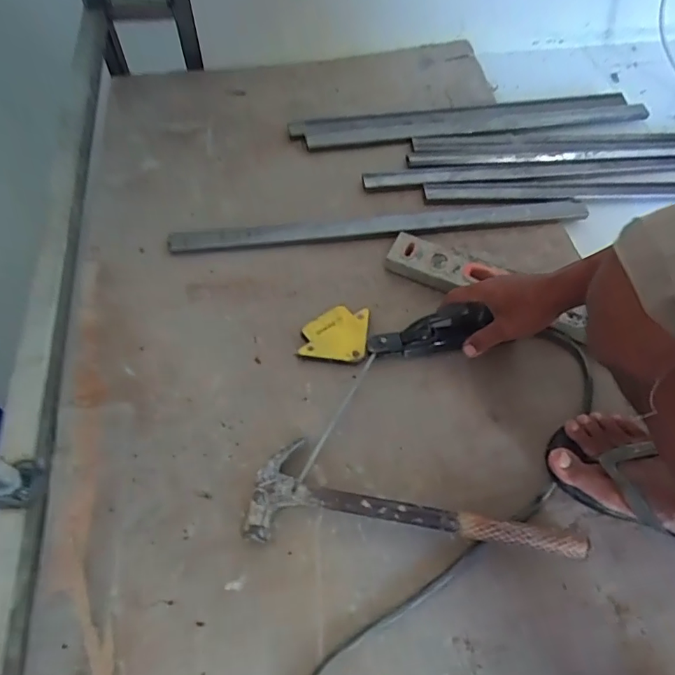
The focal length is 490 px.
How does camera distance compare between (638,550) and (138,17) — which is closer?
(638,550)

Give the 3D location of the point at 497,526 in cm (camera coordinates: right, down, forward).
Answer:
(16.3, 19.3, 50.1)

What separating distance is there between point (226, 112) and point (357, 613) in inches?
32.29

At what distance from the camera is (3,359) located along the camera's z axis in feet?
4.62

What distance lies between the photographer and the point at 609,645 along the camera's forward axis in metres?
0.48

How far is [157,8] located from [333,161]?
16.99 inches

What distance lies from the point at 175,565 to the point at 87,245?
1.592 feet

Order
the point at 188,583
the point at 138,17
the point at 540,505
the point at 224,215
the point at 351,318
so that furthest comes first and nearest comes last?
the point at 138,17
the point at 224,215
the point at 351,318
the point at 540,505
the point at 188,583

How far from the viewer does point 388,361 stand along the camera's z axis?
62.8cm

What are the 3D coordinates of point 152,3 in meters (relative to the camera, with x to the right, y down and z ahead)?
(-0.324, -0.583, 0.852)

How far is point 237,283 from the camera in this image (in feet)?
2.27

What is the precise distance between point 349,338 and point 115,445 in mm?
305

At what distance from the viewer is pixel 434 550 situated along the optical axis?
0.51 metres

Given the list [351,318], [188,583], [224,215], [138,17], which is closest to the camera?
[188,583]

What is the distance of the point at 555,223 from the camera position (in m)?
0.76

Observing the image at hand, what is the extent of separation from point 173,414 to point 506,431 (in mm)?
401

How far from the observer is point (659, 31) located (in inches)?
39.32

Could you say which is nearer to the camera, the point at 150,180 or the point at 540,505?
the point at 540,505

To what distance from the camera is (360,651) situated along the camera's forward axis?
1.510ft

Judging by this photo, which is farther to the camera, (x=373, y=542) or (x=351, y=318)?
(x=351, y=318)

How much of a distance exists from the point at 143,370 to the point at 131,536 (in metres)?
0.20

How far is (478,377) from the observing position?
63.4cm

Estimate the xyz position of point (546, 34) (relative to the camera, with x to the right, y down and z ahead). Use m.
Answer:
(0.436, -0.632, 1.022)
